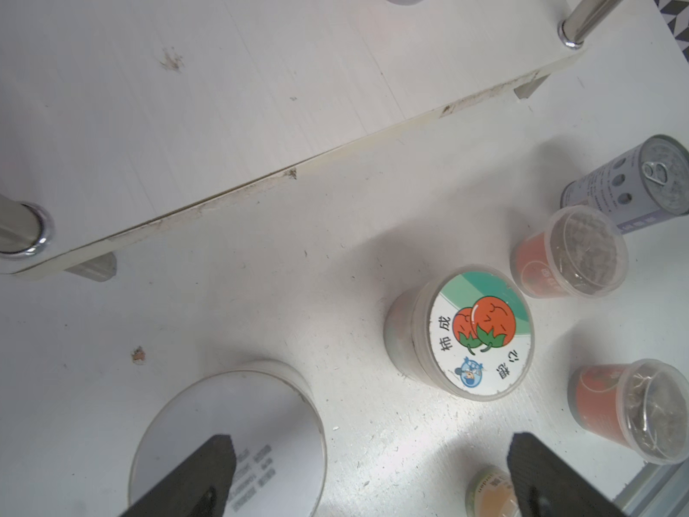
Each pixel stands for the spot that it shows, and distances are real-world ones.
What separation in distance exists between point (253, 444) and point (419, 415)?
164 mm

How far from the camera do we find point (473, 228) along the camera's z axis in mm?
299

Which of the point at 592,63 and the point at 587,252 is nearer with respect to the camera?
the point at 587,252

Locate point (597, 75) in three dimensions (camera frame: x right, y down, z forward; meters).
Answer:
(0.339, -0.231, 0.388)

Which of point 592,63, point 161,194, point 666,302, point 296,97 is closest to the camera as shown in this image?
point 161,194

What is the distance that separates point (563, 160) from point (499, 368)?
11.49 inches

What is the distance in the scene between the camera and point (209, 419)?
0.133 m

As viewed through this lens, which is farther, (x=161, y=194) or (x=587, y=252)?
(x=587, y=252)

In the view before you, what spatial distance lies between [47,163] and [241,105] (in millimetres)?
115

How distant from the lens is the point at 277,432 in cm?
13.8

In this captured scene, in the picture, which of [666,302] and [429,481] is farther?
[666,302]

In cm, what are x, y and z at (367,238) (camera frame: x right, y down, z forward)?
(2.4, -1.7, 27.5)

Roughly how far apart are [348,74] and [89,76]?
168 millimetres

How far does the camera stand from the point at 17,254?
16.1 centimetres

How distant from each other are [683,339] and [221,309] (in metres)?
0.514

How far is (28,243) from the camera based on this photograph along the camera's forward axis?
0.529ft

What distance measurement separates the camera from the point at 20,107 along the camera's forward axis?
0.183m

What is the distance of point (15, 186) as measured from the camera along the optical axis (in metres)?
0.172

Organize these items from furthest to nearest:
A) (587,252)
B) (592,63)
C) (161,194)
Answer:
1. (592,63)
2. (587,252)
3. (161,194)

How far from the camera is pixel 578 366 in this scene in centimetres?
28.7

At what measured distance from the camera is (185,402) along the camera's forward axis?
13.3 centimetres

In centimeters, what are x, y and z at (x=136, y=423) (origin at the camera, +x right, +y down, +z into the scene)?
(-15.0, 11.3, 21.0)

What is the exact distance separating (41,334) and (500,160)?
435mm
